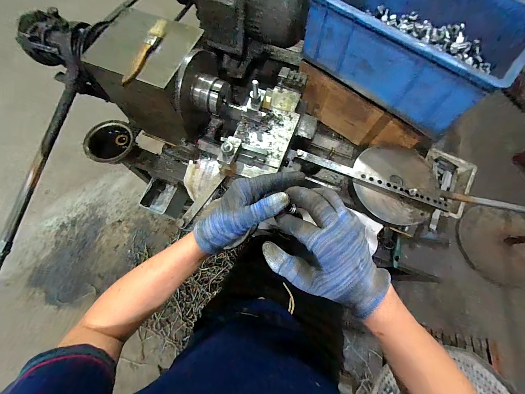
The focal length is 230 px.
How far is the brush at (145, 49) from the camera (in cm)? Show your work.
Edge pixels: (162, 18), (124, 86)
Physical size parallel to the image plane: about 13.7 cm
Size in pixels = sqrt((162 - 124)^2 + (86 - 18)^2) = 78 px
Distance = focal length * physical size / size in pixels = 230 * 13.7 / 78 = 40.4 cm
